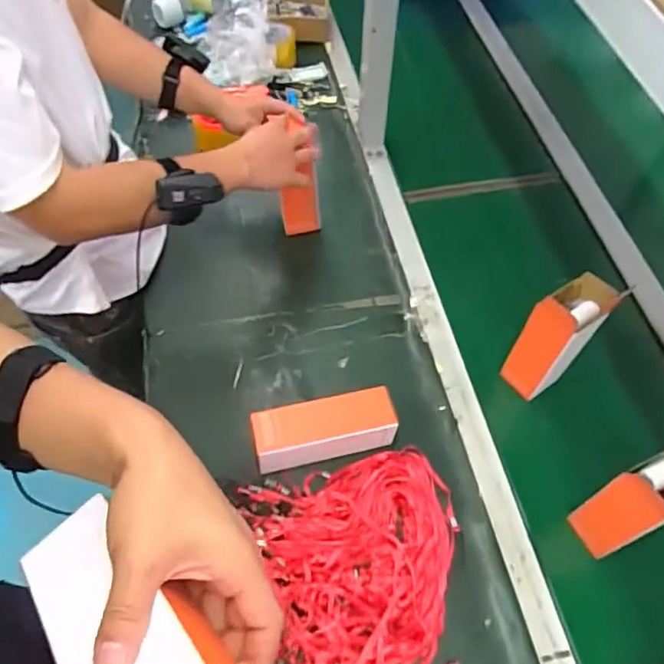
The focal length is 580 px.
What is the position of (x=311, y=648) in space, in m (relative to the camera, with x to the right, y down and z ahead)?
(-0.021, 0.333, 0.609)

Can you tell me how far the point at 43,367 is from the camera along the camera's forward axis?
37.2cm

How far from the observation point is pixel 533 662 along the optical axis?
25.77 inches

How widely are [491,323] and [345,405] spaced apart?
1.267 feet

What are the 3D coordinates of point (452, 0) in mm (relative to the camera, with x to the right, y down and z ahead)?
(288, -790, 1377)

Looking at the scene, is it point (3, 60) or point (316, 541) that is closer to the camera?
point (3, 60)

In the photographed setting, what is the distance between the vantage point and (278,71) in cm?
120.4

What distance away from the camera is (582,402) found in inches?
33.74

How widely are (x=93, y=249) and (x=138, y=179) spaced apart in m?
0.24

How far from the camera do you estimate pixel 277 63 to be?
1.23m

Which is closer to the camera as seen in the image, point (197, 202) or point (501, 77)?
point (197, 202)

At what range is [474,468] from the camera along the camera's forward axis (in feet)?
2.48

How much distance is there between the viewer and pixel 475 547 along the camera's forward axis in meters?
0.72

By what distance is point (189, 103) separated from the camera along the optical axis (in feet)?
2.97

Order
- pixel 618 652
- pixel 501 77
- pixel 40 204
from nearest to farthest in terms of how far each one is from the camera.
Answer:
pixel 40 204 < pixel 618 652 < pixel 501 77

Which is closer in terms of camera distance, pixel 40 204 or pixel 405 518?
pixel 40 204

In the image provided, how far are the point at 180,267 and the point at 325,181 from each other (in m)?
0.36

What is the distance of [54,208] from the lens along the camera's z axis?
61.7 centimetres

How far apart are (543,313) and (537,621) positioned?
0.36m

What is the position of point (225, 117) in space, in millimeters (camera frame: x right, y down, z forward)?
(-163, -328, 885)

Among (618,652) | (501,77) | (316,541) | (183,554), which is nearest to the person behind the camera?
(183,554)

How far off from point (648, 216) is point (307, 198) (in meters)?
1.06

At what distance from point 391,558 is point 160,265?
545mm
